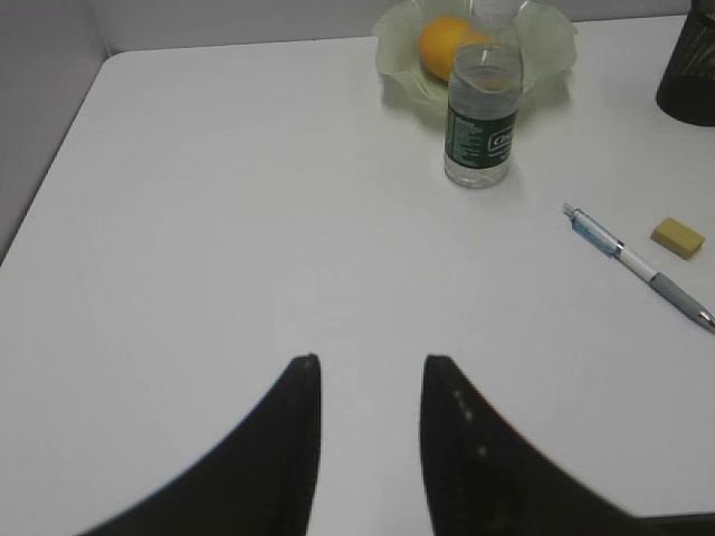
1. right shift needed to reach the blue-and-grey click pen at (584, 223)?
yes
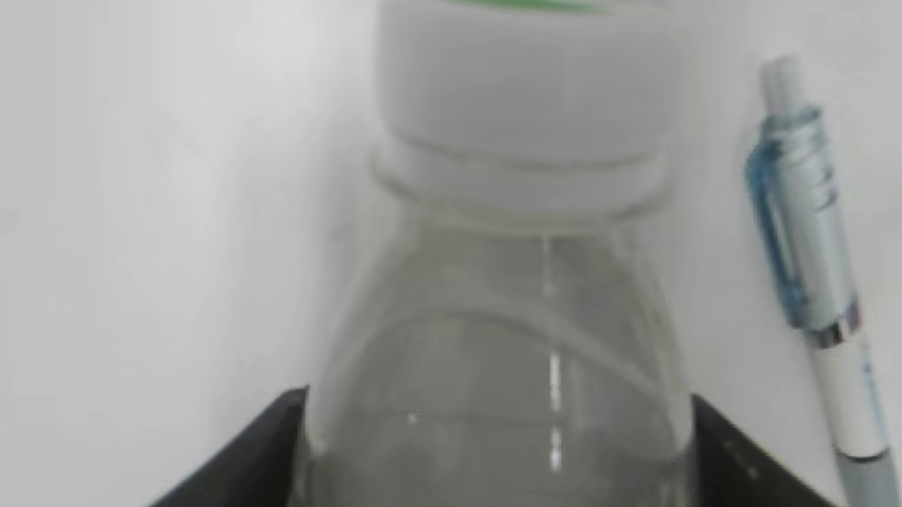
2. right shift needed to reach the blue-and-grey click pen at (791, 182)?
yes
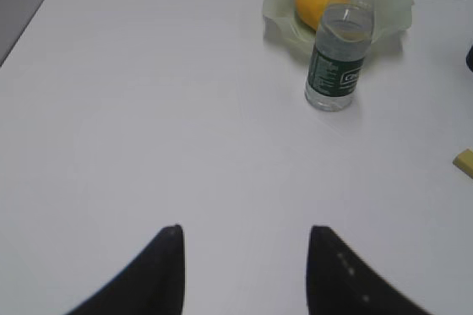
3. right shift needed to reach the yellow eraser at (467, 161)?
yes
